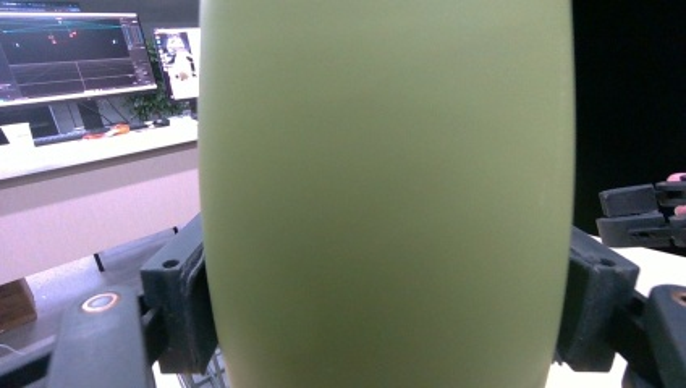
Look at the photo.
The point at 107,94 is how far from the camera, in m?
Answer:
roughly 1.66 metres
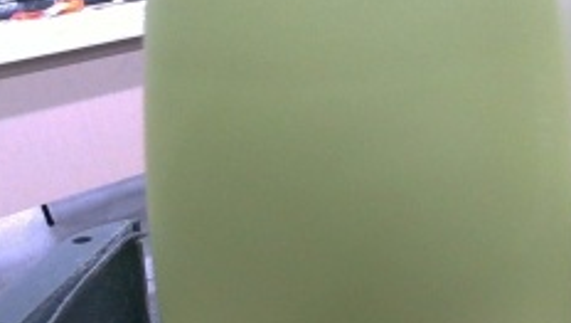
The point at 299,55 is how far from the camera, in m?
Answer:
roughly 0.07 metres
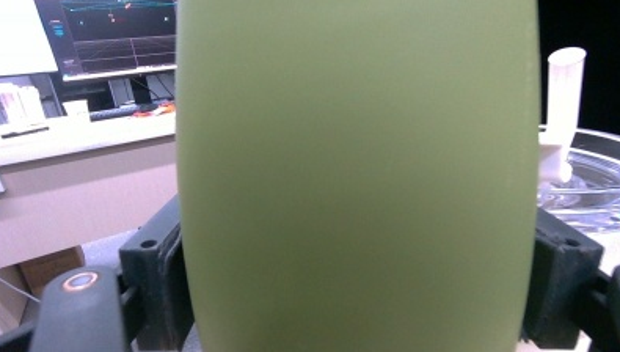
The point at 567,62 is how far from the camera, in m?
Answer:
roughly 0.16 metres
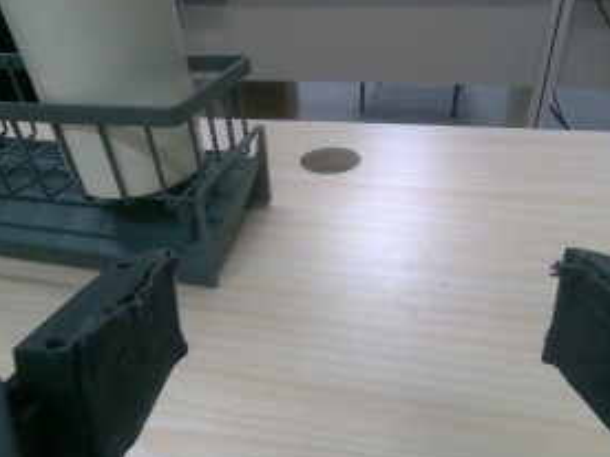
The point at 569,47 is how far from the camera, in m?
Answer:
roughly 1.39 metres
